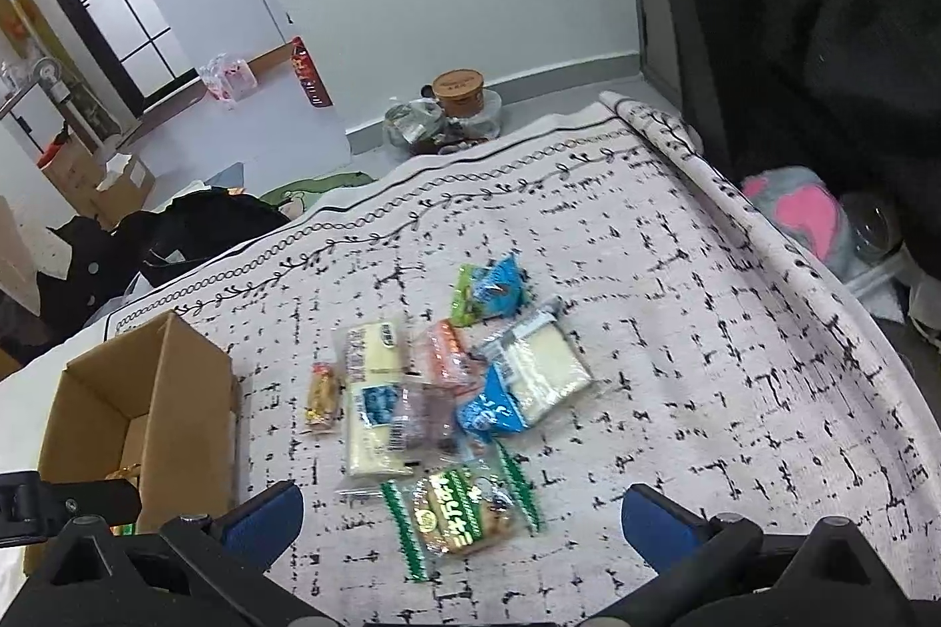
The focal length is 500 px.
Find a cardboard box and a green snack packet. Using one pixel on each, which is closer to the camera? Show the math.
Cardboard box: pixel (73, 171), depth ≈ 143.4 cm
Green snack packet: pixel (463, 509), depth ≈ 27.9 cm
Depths: 27.9 < 143.4
Closer: green snack packet
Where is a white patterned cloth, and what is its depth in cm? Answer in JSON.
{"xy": [748, 388], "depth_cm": 27.4}
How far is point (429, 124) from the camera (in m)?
1.186
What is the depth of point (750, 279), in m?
0.313
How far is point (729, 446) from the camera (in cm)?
26.4
